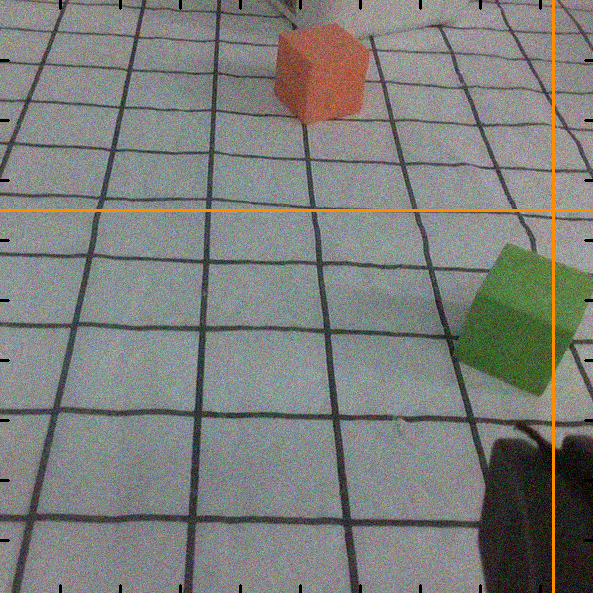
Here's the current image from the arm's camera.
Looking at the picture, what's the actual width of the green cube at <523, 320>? 34 mm
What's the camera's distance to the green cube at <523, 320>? 252 mm
